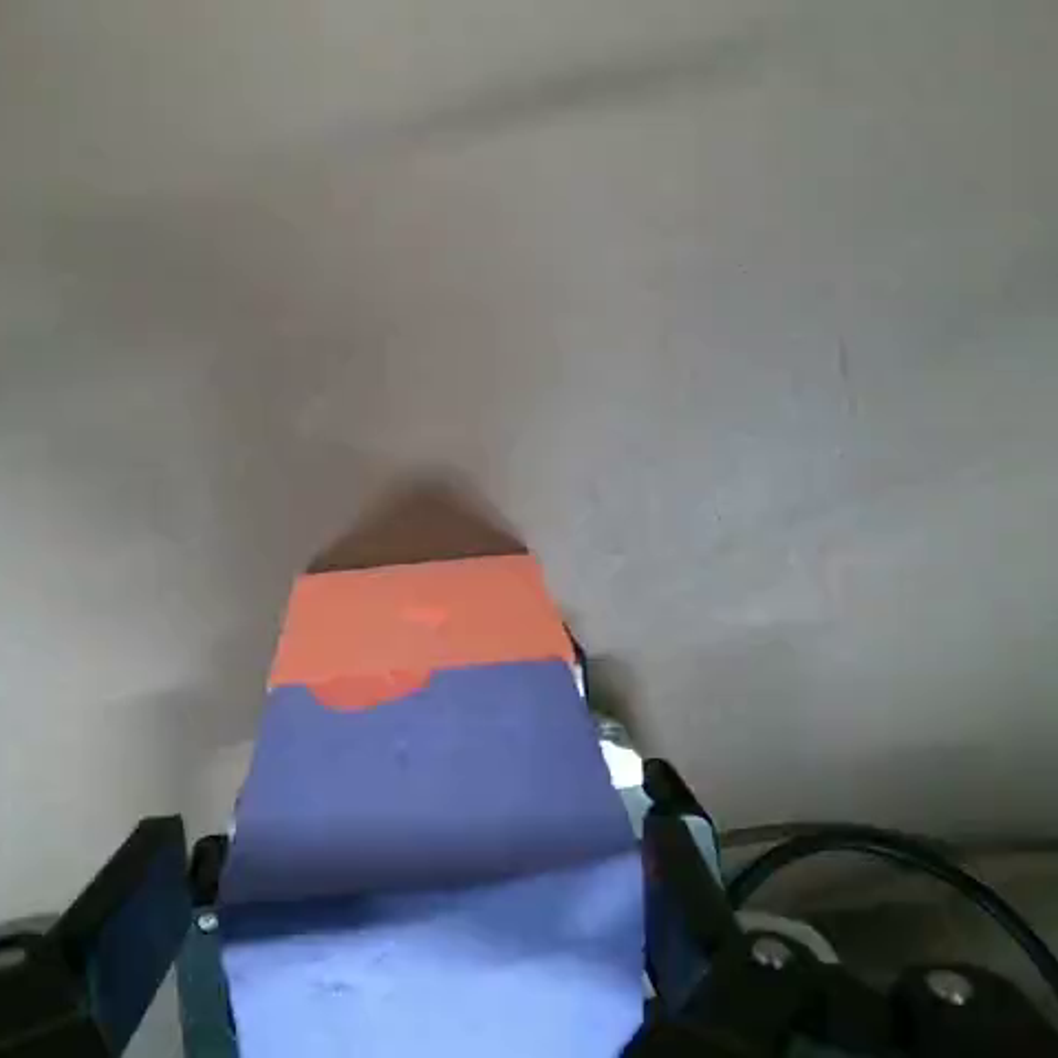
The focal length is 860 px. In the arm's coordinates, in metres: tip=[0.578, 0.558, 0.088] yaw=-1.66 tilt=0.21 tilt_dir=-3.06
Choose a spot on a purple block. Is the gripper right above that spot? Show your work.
Purple block: pixel (424, 816)
Where the gripper would land: (421, 831)
Offset right in the image ~ 0.001 m
Offset up in the image ~ 0.020 m
Image right, in the arm's axes = (cos(yaw), sin(yaw)) = (cos(-1.66), sin(-1.66)) = (-0.089, -0.996)
Image up, in the arm's axes = (-sin(yaw), cos(yaw)) = (0.996, -0.089)
Move = offset right * image right + offset up * image up = 0.001 * (-0.089, -0.996) + 0.020 * (0.996, -0.089) = (0.020, -0.003) m
Goal = tip + move = (0.578, 0.558) + (0.020, -0.003) = (0.598, 0.555) m
Distance to move = sqrt(0.020**2 + (-0.003)**2) = 0.02022 m
Lined up (within 0.02 m)? 0.02022 >= 0.02, so no
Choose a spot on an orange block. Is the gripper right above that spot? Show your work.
Orange block: pixel (419, 618)
Where the gripper would land: (421, 831)
Offset right in the image ~ -0.001 m
Offset up in the image ~ 0.023 m
Image right, in the arm's axes = (cos(yaw), sin(yaw)) = (cos(-1.66), sin(-1.66)) = (-0.089, -0.996)
Image up, in the arm's axes = (-sin(yaw), cos(yaw)) = (0.996, -0.089)
Move = offset right * image right + offset up * image up = -0.001 * (-0.089, -0.996) + 0.023 * (0.996, -0.089) = (0.023, -0.001) m
Goal = tip + move = (0.578, 0.558) + (0.023, -0.001) = (0.601, 0.557) m
Distance to move = sqrt(0.023**2 + (-0.001)**2) = 0.023 m
Lined up (within 0.02 m)? 0.023 >= 0.02, so no
